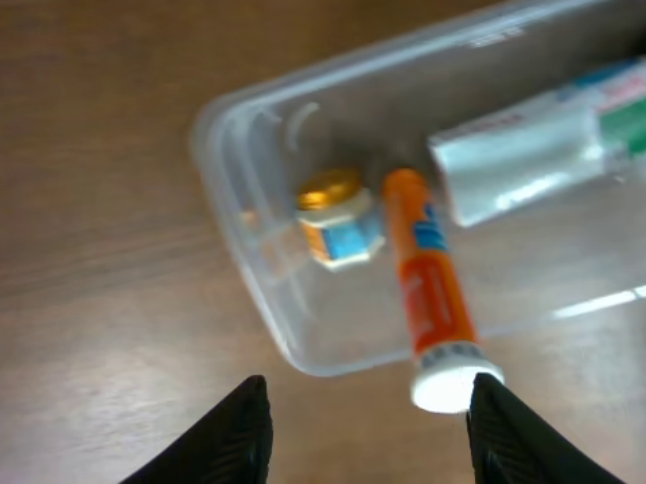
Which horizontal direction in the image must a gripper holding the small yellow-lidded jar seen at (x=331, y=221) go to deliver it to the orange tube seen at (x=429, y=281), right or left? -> right
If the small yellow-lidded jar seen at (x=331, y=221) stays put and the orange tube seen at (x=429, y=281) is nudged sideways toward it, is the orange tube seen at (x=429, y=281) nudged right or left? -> left
